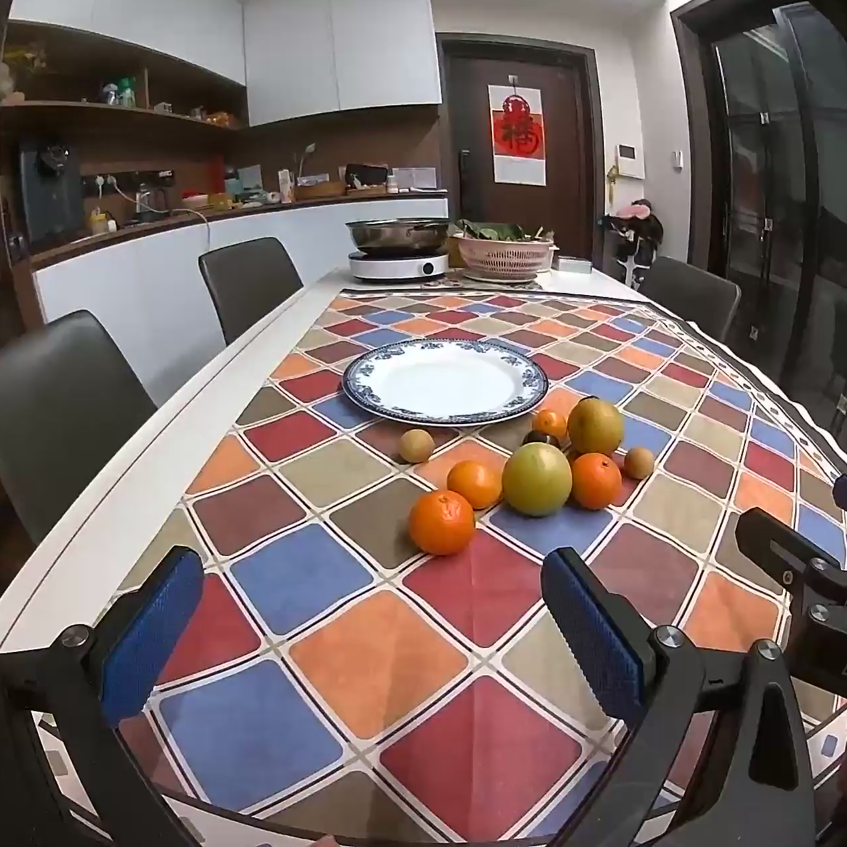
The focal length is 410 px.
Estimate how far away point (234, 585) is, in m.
0.227
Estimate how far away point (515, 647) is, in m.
0.180
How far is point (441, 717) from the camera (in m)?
0.152
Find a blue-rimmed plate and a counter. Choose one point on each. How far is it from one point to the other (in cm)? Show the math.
Blue-rimmed plate: pixel (445, 380), depth ≈ 43.8 cm
Counter: pixel (124, 495), depth ≈ 30.5 cm
Gap across the image ≈ 31.4 cm
Depth gap = 43.8 - 30.5 = 13.3 cm
Straight-line distance = √(gap across the image² + depth gap²) = √(31.4² + 13.3²) = 34.1 cm
